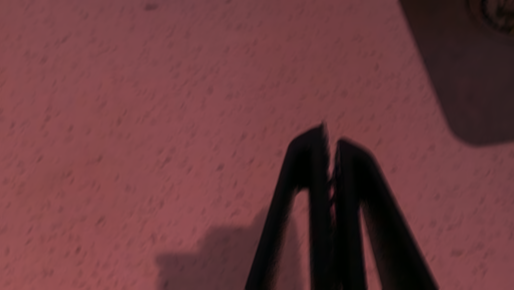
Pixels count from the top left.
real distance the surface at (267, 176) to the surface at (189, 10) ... 129 mm
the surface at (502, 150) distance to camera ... 309 mm
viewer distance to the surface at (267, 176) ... 298 mm
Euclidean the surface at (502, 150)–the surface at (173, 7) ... 223 mm
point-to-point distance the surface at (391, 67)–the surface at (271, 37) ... 78 mm
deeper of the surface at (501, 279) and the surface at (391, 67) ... The surface at (391, 67)
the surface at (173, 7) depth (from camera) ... 356 mm
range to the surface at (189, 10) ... 355 mm
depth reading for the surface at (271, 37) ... 347 mm
